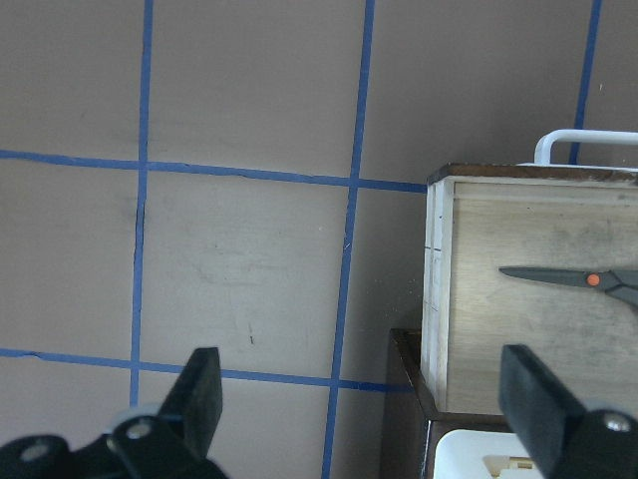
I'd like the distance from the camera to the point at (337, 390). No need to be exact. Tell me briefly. 55 cm from the camera.
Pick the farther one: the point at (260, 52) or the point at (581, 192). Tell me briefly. Farther: the point at (260, 52)
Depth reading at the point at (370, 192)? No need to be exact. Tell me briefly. Around 52 cm.
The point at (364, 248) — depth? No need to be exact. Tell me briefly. About 53 cm from the camera.
